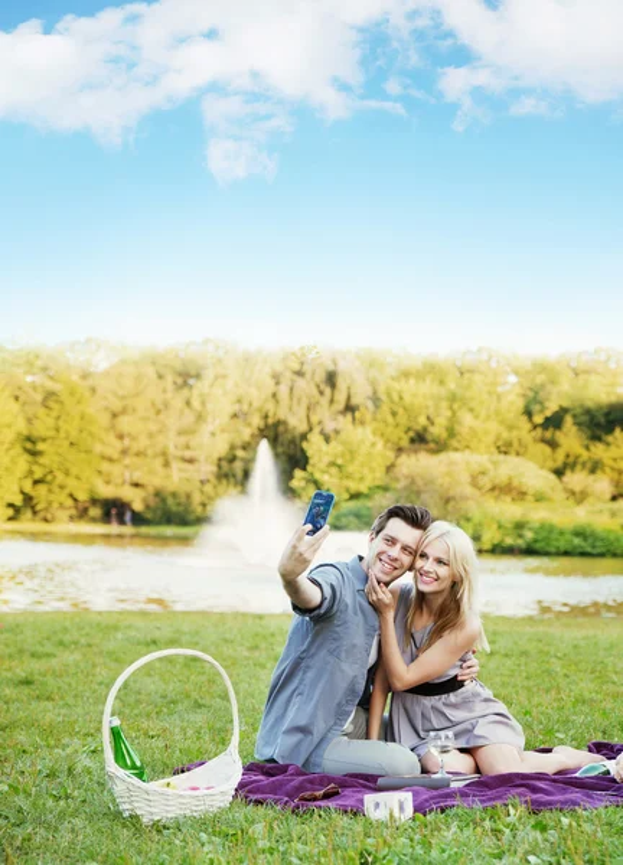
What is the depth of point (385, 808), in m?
3.75
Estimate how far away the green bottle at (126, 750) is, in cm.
400.8
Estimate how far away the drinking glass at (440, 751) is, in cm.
420.1
